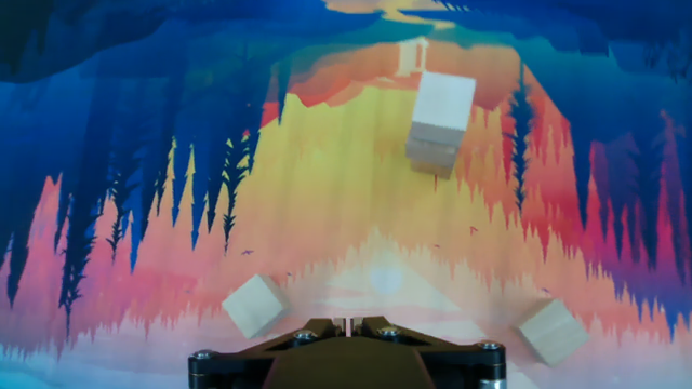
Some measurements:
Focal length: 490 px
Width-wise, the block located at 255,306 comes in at 36 millimeters.
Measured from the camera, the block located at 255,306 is 318 millimeters away.
